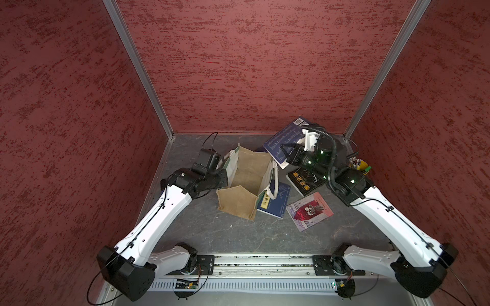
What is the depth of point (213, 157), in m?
0.57
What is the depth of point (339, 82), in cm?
97.3
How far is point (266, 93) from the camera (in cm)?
102.2
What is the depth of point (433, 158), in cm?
68.0
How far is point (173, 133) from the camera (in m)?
1.26
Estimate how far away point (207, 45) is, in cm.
83.1
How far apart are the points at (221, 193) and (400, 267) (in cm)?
56.4
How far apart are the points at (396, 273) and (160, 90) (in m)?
1.21
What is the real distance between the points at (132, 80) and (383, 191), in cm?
134.7
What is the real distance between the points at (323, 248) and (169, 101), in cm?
109.8
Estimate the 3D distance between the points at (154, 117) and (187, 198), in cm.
78.1
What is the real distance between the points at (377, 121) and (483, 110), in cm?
45.1
